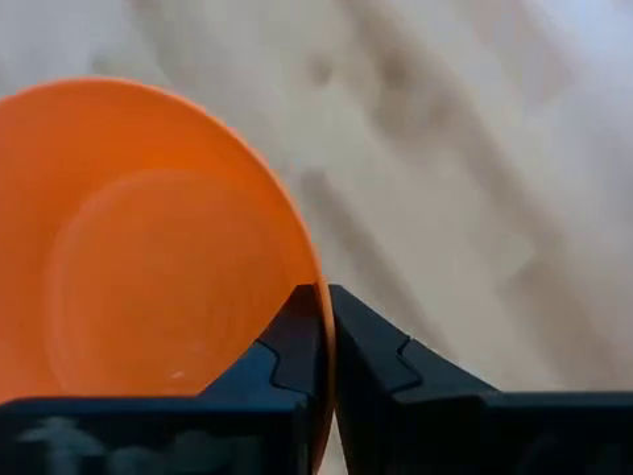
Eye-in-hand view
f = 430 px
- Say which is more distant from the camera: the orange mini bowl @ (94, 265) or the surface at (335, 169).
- The surface at (335, 169), I'd say.
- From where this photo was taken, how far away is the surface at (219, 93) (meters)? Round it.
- It's 0.29m away.
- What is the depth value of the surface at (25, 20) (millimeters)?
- The surface at (25, 20) sits about 287mm away.
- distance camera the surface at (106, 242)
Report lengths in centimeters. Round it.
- It's about 14cm away.
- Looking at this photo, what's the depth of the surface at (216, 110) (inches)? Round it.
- The depth is 11in.
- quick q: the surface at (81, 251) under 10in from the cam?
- Yes.
